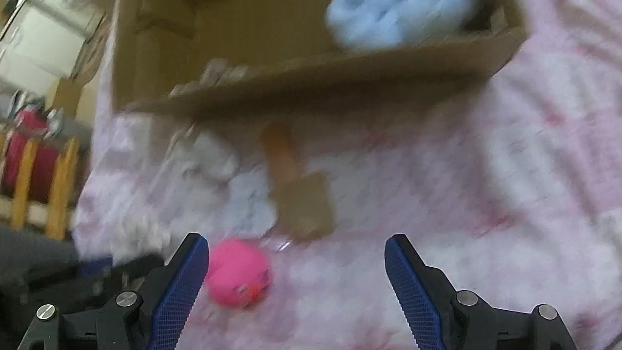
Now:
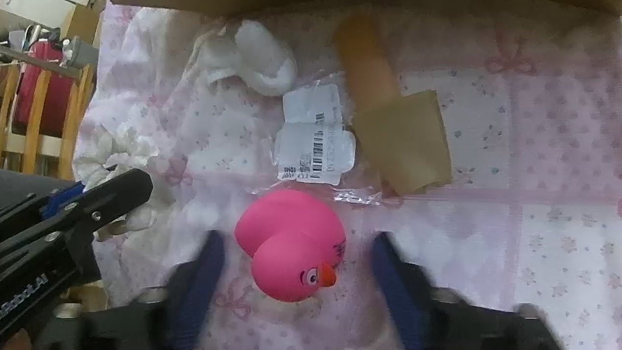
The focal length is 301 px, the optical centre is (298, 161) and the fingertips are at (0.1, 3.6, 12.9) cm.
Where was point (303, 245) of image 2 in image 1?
[239, 274]
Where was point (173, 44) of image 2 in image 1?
[155, 137]
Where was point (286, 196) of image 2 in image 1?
[229, 244]
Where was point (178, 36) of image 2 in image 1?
[158, 131]
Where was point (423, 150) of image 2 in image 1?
[311, 211]
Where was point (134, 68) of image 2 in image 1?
[125, 154]
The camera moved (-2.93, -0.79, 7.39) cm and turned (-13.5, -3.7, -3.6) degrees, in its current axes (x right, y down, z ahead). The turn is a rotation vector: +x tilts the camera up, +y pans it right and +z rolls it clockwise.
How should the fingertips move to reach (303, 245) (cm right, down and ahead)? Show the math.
Match in image 1: (239, 274)
Lens distortion: too large to triangulate
Depth by eye ≈ 10.8 cm
Right of the camera = (x - centre x) * depth / focal length = (303 - 298) * 10.8 / 301 = 0.2 cm
Down from the camera = (y - centre y) * depth / focal length = (245 - 161) * 10.8 / 301 = 3.0 cm
From the fingertips = (right, down, depth) - fingertips = (0.2, 3.0, 10.8) - (0.1, 3.6, 12.9) = (0.1, -0.6, -2.1) cm
Would the fingertips close on that exact spot? maybe
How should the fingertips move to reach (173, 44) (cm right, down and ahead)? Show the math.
Match in image 1: (155, 137)
Lens distortion: too large to triangulate
Depth by eye ≈ 20.9 cm
Right of the camera ≈ -9.9 cm
Down from the camera ≈ -9.2 cm
From the fingertips = (right, down, depth) - fingertips = (-9.9, -9.2, 20.9) - (0.1, 3.6, 12.9) = (-10.0, -12.8, 8.0) cm
Would the fingertips close on that exact spot? no
